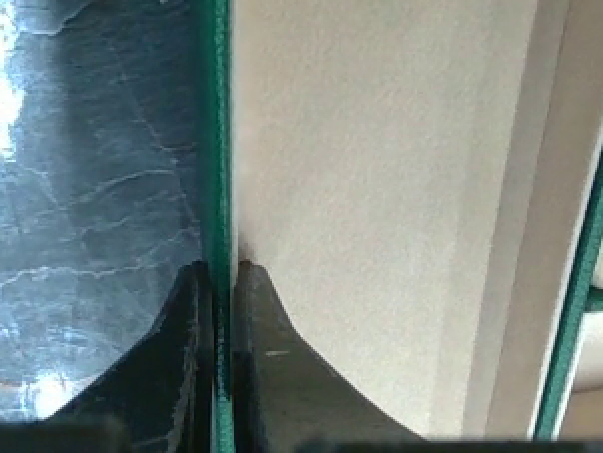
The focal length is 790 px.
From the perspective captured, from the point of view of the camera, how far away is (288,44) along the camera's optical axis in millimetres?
127

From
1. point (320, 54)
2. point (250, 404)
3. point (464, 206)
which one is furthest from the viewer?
point (464, 206)

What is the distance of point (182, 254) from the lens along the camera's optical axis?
0.516 feet

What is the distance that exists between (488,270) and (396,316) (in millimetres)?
20

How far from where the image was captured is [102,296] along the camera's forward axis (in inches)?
6.22

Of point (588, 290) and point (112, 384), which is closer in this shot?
point (112, 384)

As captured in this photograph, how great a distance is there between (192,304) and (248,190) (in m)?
0.027

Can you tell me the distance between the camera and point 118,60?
0.134m

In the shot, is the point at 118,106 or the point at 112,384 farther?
the point at 118,106

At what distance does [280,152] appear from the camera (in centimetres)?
13.7

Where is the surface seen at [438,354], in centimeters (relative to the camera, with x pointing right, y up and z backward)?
(2.9, -2.7, -17.0)

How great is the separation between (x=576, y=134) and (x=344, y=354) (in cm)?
6.4

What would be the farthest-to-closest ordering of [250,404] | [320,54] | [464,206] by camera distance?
[464,206] → [320,54] → [250,404]

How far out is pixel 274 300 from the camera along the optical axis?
0.126m

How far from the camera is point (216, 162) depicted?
0.403 feet

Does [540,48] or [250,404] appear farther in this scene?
[540,48]

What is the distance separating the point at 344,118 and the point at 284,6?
2.3 cm

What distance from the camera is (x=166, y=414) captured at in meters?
0.081

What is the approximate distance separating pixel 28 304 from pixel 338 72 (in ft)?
0.255

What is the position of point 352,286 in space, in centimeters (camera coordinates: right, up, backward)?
(1.0, -1.2, -15.6)

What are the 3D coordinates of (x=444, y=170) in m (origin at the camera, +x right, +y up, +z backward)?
(0.026, 0.010, -0.146)

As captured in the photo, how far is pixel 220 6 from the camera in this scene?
10.5 centimetres

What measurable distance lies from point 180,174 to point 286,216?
0.072 ft
